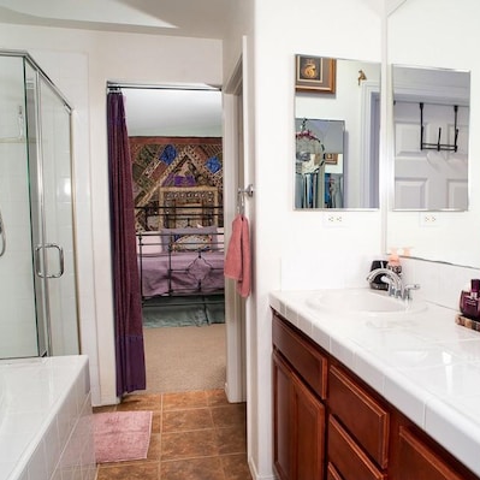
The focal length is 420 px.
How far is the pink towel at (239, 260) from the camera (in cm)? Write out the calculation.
Opposite edges: (240, 214), (240, 295)
Physical size ≈ 38.9 cm
Size in pixels = 295 - 214 = 81 px
Distance from the camera = focal length · physical size / size in pixels = 420 · 38.9 / 81 = 201.7 cm
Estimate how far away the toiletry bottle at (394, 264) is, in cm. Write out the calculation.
Opposite edges: (394, 250), (394, 273)
Physical size ≈ 10.2 cm
Size in pixels = 273 - 250 = 23 px
Distance from the camera = focal length · physical size / size in pixels = 420 · 10.2 / 23 = 186.3 cm
